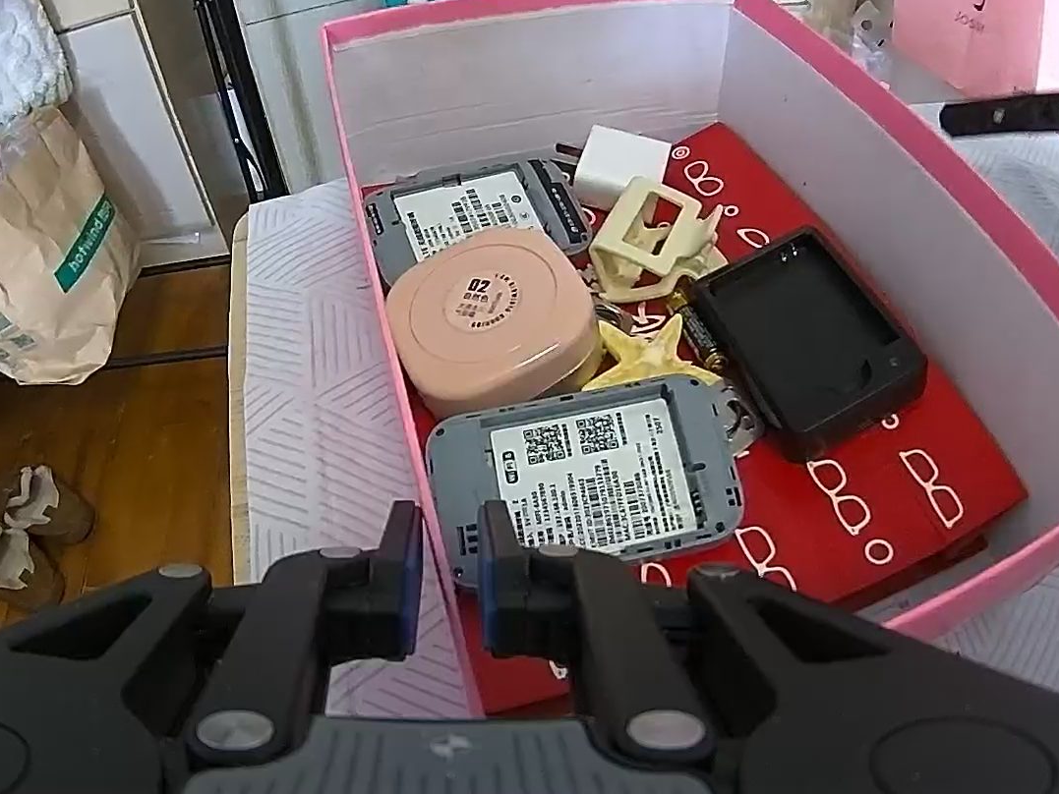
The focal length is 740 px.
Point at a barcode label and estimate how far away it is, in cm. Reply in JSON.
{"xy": [447, 212], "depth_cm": 33.7}
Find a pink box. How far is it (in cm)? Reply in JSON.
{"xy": [492, 75], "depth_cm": 33.1}
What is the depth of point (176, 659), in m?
0.07
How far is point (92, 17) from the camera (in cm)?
99.3
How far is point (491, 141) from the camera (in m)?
0.36
